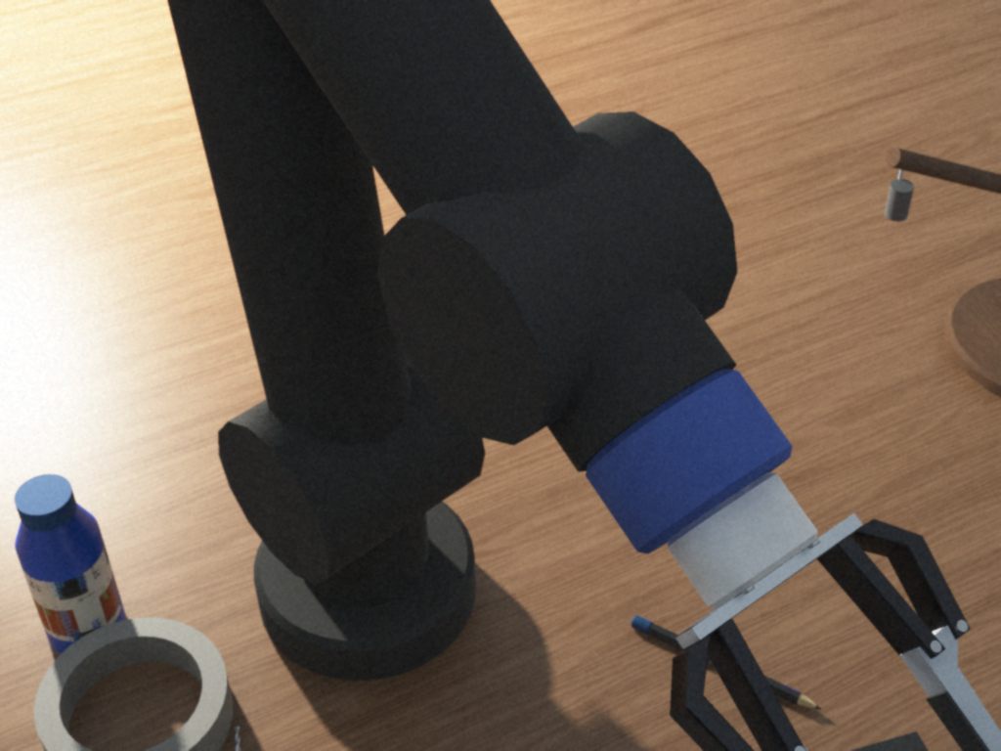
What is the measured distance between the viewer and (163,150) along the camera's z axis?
1.204 m

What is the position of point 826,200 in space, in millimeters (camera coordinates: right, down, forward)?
(259, -138, 1138)

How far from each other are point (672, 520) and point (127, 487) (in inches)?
19.57

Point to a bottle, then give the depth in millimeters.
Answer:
(65,561), 768 millimeters

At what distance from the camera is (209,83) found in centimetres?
60.6

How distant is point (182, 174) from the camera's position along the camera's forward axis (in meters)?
1.177

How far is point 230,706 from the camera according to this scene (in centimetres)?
78.3

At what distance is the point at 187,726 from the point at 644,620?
261mm

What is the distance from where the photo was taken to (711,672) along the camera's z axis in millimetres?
807

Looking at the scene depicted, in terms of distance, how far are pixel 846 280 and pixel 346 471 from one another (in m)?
0.497

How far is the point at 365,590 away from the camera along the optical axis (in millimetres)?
790

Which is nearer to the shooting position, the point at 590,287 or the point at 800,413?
the point at 590,287

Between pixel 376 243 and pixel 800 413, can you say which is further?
pixel 800 413

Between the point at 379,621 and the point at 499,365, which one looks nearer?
the point at 499,365

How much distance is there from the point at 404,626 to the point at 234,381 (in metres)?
0.274

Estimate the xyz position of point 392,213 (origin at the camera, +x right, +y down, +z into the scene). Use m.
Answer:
(-0.085, -0.128, 1.133)

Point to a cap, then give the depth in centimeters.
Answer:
(898, 199), 84.3 centimeters

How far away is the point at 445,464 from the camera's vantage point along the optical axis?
75.1cm

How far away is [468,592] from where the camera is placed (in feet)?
2.679
